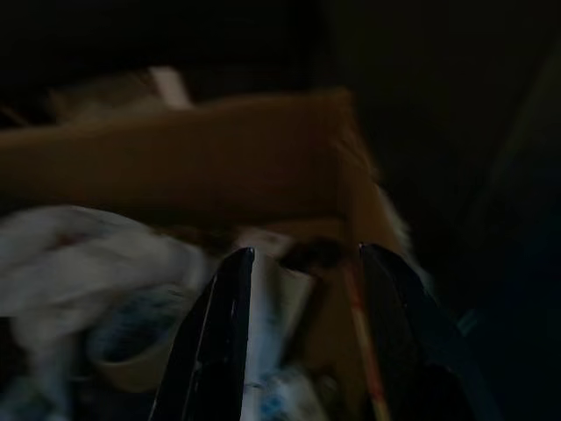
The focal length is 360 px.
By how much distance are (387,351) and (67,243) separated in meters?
0.335

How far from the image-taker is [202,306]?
80 mm

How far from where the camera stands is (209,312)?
0.078 meters

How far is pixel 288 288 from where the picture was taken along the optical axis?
348 millimetres

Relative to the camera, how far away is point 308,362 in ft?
1.050

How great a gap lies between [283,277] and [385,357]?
28.1 centimetres

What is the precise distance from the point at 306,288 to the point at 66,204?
28.3 cm

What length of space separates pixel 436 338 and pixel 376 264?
0.027m

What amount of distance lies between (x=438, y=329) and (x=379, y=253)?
30 mm

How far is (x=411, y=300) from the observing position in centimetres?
7.9

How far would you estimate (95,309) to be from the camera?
28.1cm

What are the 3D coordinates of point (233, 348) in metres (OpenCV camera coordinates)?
(-0.009, 0.029, 0.071)

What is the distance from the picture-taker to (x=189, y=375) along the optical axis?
0.218 ft

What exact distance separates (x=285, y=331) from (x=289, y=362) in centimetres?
2.6

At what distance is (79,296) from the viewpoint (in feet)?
0.937

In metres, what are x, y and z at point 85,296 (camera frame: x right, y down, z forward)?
(-0.157, 0.074, 0.286)

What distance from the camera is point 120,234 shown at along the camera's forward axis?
331mm

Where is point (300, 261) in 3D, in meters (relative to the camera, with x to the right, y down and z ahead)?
(0.021, 0.063, 0.393)
